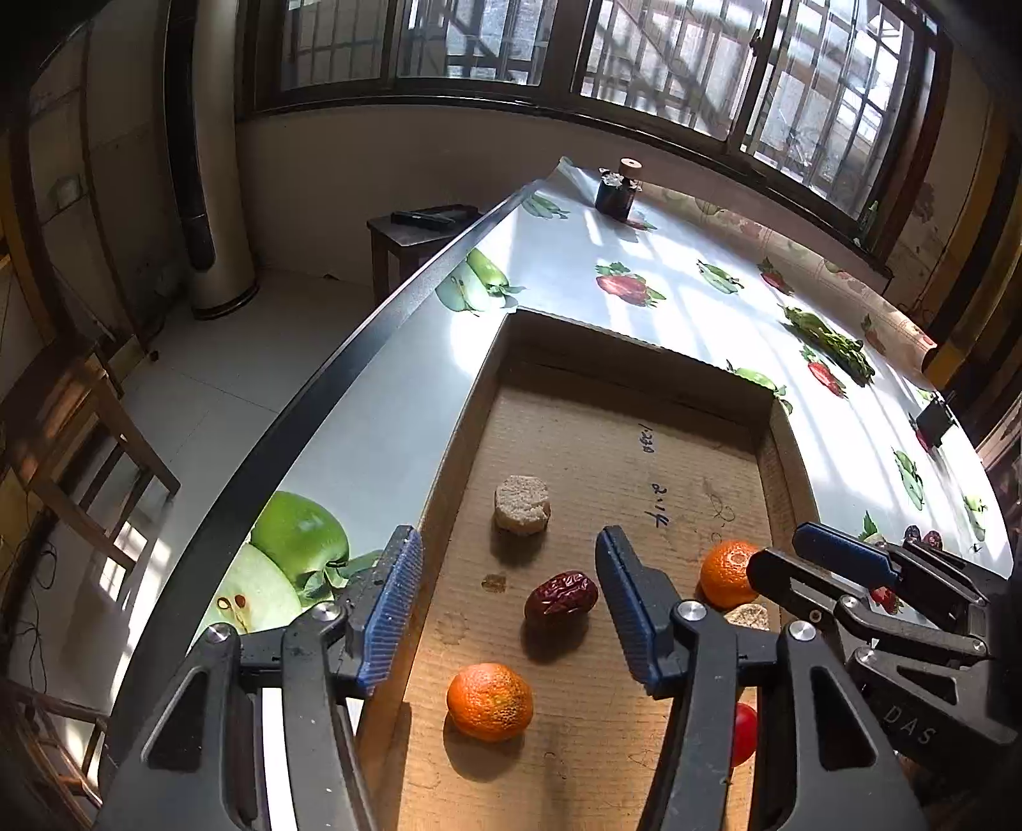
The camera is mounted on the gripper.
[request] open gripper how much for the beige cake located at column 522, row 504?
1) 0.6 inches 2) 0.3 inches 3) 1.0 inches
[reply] 3
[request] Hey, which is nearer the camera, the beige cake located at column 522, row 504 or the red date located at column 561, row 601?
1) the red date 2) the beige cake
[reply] 1
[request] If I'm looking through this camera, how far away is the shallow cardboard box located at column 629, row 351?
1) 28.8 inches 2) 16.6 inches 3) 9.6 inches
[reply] 3
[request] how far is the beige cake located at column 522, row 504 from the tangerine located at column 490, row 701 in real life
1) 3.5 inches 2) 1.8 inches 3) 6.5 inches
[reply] 1
